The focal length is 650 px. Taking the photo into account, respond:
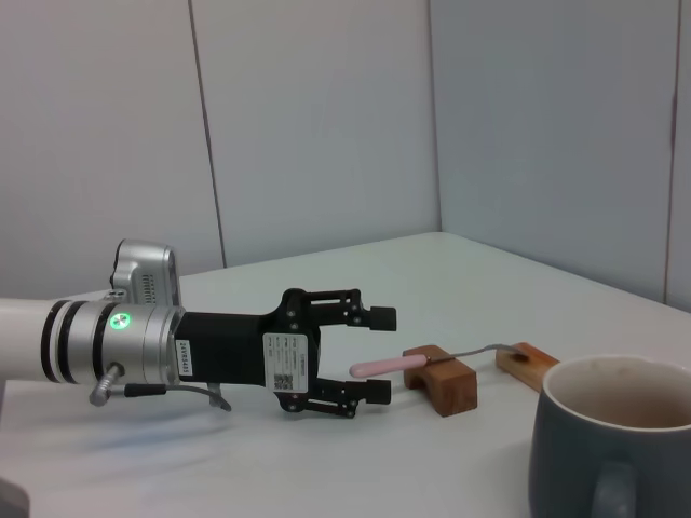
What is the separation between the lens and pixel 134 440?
46.3 centimetres

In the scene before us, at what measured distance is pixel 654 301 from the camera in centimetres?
66.3

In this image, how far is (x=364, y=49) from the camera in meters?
0.90

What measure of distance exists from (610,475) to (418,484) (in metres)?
0.14

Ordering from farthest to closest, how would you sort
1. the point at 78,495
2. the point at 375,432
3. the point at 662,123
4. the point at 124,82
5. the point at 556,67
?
the point at 124,82 → the point at 556,67 → the point at 662,123 → the point at 375,432 → the point at 78,495

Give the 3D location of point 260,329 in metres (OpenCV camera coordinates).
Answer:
(-0.061, 0.046, 0.430)

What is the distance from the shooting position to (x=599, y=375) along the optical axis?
34.4 centimetres

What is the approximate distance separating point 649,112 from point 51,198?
67.8 cm

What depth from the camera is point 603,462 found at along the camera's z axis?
0.924ft

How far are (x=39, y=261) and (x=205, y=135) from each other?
0.26 meters

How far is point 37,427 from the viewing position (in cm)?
49.0

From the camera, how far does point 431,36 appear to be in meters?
0.92

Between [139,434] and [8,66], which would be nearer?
[139,434]

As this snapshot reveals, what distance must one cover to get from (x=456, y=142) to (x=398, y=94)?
0.11m

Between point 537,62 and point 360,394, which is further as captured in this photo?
point 537,62

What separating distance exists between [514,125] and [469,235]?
7.51 inches

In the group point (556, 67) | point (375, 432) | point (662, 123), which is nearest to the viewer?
point (375, 432)

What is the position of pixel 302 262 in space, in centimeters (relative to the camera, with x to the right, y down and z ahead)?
(-6.8, 0.3, 87.9)

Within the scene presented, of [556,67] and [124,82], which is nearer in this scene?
[556,67]

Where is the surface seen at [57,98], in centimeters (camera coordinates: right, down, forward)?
(-35.1, -19.2, 78.4)

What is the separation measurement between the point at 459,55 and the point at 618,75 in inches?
10.55

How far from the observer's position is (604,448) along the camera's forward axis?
281 millimetres

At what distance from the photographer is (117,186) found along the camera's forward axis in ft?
2.72
